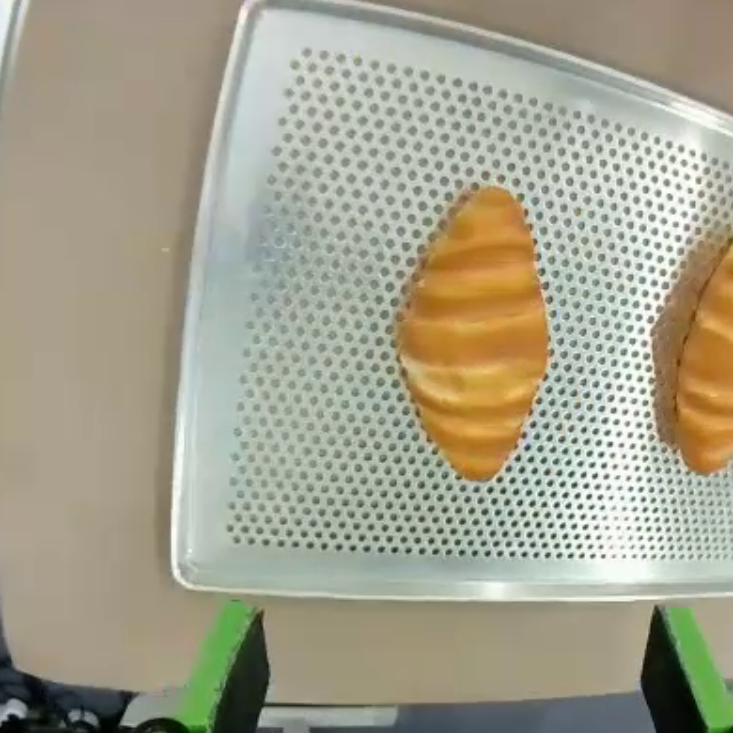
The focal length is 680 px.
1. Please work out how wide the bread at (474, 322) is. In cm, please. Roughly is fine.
7 cm
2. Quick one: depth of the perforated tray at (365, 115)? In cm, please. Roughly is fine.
30 cm
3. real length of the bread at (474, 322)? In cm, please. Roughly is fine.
12 cm
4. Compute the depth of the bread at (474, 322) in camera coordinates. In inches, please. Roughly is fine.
12 in
